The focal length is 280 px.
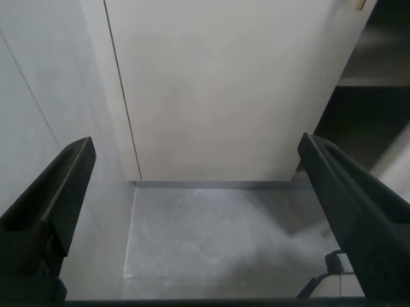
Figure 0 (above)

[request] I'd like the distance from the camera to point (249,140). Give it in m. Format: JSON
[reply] {"answer_m": 0.632}
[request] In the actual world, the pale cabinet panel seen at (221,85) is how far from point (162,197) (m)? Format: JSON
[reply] {"answer_m": 0.397}
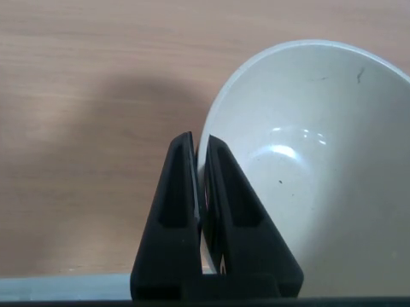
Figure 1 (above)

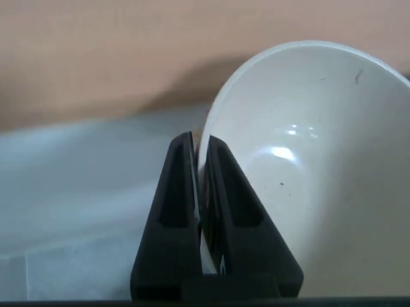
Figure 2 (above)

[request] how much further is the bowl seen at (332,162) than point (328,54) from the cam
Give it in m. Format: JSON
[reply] {"answer_m": 0.037}
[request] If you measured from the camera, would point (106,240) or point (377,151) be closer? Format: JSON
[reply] {"answer": "point (377,151)"}
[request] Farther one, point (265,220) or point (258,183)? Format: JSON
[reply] {"answer": "point (258,183)"}
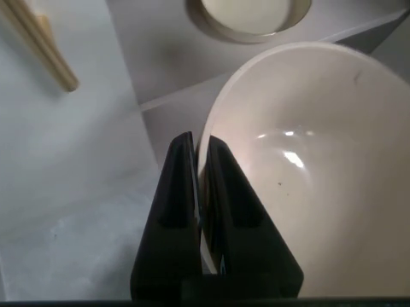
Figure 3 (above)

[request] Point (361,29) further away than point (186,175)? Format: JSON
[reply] {"answer": true}
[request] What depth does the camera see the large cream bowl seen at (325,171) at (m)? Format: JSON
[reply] {"answer_m": 0.178}
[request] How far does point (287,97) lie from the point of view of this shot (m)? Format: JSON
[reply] {"answer_m": 0.163}
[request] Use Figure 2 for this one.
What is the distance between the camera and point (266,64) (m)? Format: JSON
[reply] {"answer_m": 0.133}
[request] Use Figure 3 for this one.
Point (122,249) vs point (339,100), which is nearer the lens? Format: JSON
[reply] {"answer": "point (339,100)"}
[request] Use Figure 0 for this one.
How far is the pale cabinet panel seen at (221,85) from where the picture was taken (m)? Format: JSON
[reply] {"answer_m": 0.506}
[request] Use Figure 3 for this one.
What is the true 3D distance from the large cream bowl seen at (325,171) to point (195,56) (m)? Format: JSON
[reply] {"answer_m": 0.203}
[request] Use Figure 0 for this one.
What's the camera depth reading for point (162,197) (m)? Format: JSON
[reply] {"answer_m": 0.780}
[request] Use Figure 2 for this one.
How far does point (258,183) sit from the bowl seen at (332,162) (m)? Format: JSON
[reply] {"answer_m": 0.050}
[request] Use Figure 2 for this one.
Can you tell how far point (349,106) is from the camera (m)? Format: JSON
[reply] {"answer_m": 0.169}
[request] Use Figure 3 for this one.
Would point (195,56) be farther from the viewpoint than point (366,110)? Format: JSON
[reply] {"answer": true}
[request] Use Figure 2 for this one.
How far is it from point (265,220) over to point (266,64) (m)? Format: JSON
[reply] {"answer_m": 0.083}
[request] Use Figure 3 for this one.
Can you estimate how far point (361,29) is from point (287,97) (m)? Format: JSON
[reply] {"answer_m": 0.283}
